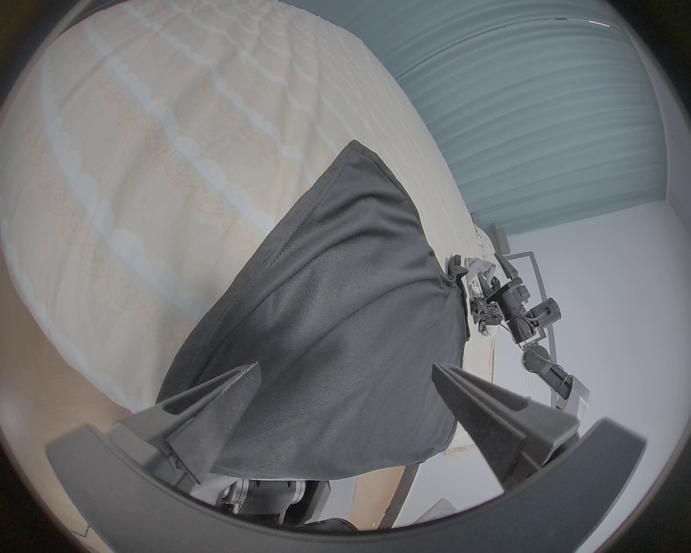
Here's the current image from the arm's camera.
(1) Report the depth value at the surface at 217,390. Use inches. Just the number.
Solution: 2.4
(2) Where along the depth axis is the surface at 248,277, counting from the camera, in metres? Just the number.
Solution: 0.118
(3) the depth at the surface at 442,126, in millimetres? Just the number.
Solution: 1059
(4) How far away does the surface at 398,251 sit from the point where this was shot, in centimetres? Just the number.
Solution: 26.2
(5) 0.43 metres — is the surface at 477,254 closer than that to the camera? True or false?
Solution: false
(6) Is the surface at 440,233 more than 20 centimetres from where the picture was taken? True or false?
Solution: true
